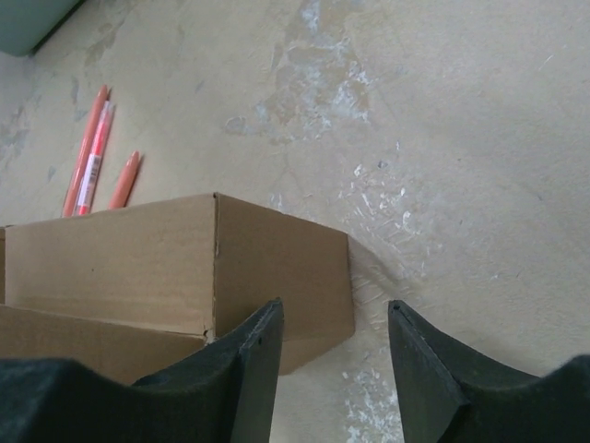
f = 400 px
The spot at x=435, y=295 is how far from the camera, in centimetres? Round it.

18

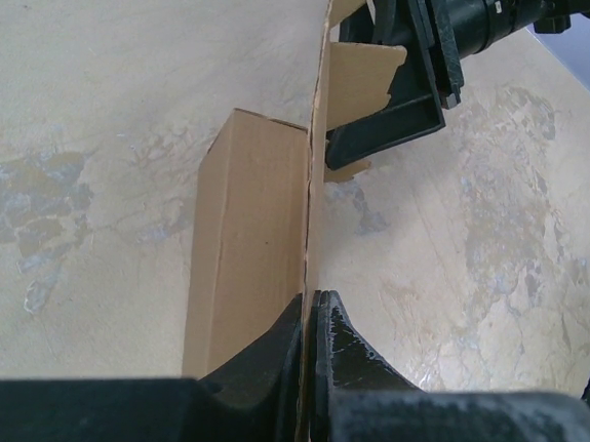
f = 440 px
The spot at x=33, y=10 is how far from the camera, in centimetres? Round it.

37

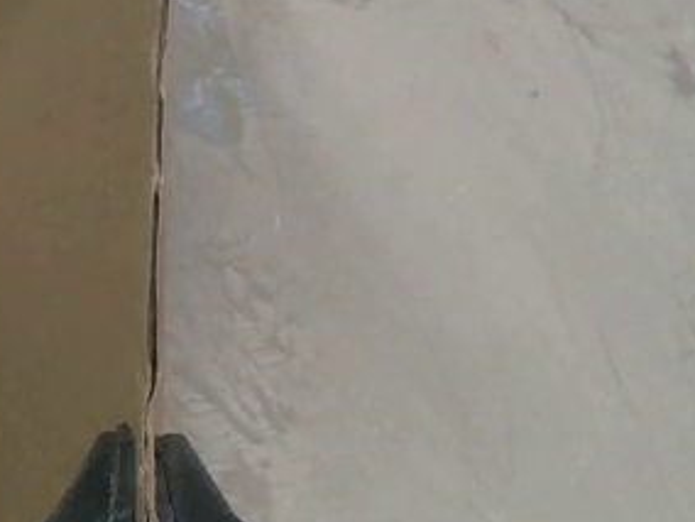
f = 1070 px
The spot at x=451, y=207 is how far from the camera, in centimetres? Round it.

42

